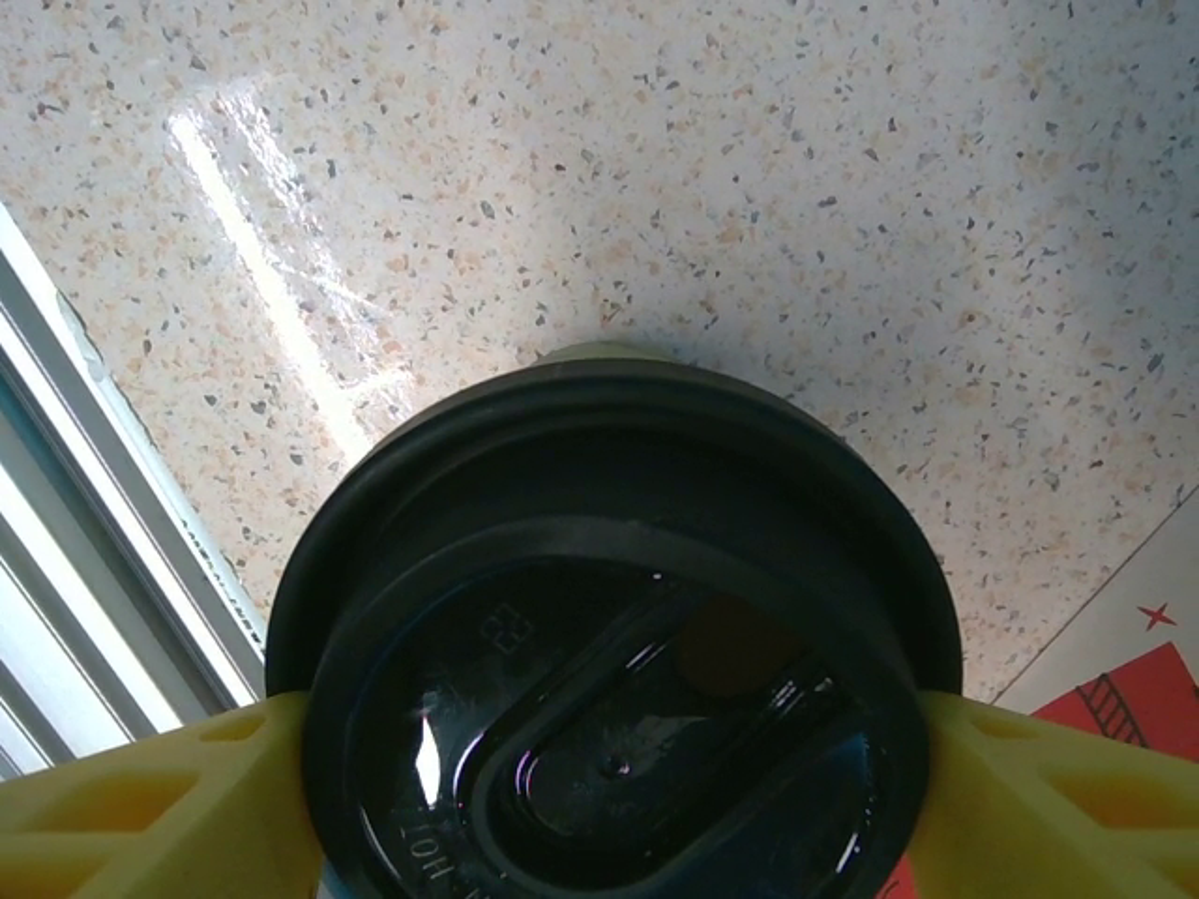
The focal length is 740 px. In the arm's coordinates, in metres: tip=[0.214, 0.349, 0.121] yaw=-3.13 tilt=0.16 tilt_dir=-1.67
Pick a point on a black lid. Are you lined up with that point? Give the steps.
Black lid: at (613, 626)
Where the gripper would land: (613, 729)
Offset right in the image ≈ 0.000 m
Offset up in the image ≈ 0.021 m
Image right, in the arm's axes = (cos(yaw), sin(yaw)) = (cos(-3.13), sin(-3.13)) = (-1.000, -0.012)
Image up, in the arm's axes = (-sin(yaw), cos(yaw)) = (0.012, -1.000)
Move = offset right × image right + offset up × image up = 0.000 × (-1.000, -0.012) + 0.021 × (0.012, -1.000) = (0.000, -0.021) m
Target = tip + move = (0.214, 0.349) + (0.000, -0.021) = (0.214, 0.328) m
Length of the move = √(0.000² + (-0.021)²) = 0.021 m
Lined up (within 0.02 m)? 0.021 ≥ 0.02, so no
